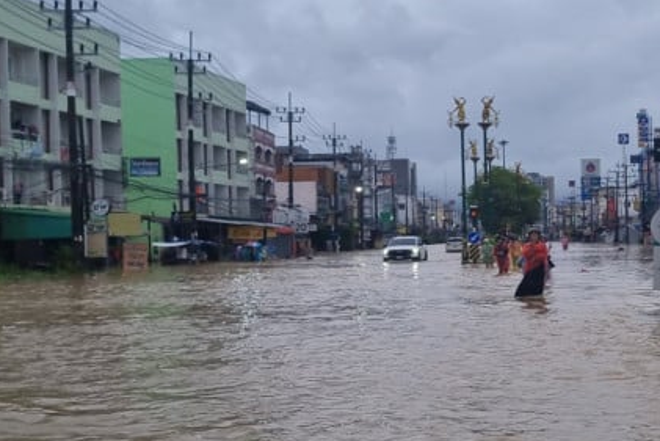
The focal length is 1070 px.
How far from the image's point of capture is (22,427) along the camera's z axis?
969cm

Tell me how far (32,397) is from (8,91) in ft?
141

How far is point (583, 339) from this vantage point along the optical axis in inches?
617

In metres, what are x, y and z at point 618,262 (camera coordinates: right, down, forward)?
(13.76, 2.01, 50.26)

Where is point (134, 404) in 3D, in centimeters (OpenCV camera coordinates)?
(-193, 182, 1083)

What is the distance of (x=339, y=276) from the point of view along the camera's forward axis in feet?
137

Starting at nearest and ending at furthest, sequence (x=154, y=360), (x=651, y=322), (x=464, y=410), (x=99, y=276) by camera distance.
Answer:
(x=464, y=410)
(x=154, y=360)
(x=651, y=322)
(x=99, y=276)

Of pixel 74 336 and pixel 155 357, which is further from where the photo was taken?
pixel 74 336

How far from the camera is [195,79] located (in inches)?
3117

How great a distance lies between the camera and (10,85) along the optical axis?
52221 millimetres

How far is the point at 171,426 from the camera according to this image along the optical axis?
9.50m

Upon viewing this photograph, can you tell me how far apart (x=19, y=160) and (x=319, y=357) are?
39359 millimetres

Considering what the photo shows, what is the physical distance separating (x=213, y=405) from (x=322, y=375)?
2.28 m

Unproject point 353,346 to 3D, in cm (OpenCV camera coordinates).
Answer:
(35, 184, 1578)

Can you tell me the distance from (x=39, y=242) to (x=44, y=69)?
9424 mm

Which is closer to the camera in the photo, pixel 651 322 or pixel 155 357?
pixel 155 357

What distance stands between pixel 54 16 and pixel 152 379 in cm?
4922

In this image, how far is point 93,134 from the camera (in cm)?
6218

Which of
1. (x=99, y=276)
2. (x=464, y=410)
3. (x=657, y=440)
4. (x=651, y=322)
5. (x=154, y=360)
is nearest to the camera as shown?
(x=657, y=440)

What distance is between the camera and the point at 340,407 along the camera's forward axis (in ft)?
33.8

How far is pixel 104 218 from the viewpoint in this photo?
161 feet

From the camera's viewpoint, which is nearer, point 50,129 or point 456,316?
point 456,316

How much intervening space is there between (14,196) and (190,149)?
42.4 ft
